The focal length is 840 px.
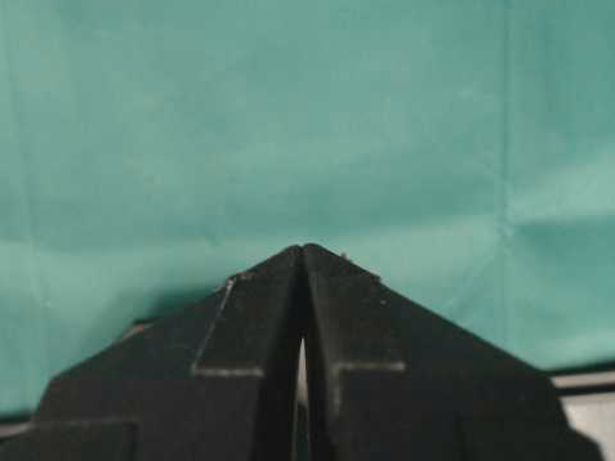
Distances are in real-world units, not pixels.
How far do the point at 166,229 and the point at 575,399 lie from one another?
18.9cm

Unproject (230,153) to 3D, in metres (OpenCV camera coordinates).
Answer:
(-0.030, -0.029, 0.322)

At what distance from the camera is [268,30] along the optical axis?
309 mm

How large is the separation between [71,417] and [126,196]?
25.0cm

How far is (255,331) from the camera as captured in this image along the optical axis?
10.3 centimetres

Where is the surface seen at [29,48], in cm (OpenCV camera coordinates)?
(-10.2, -6.7, 30.6)

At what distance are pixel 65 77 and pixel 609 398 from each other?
0.857ft

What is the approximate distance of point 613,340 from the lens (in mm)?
355

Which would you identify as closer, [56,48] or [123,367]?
[123,367]

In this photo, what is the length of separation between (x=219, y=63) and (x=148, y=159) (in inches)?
1.80

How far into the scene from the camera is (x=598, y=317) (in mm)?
352

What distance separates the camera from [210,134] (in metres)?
0.32

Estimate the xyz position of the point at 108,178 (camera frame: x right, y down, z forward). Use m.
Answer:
(-0.077, -0.020, 0.323)

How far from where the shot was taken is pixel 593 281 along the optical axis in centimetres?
34.7

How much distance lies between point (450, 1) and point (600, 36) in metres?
0.06

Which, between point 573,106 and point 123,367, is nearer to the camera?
point 123,367

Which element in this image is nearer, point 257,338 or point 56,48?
point 257,338

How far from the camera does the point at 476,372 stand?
89mm

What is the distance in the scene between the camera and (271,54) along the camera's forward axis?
311 mm

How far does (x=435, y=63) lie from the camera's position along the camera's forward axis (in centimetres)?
31.5

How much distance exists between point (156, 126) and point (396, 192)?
96 mm
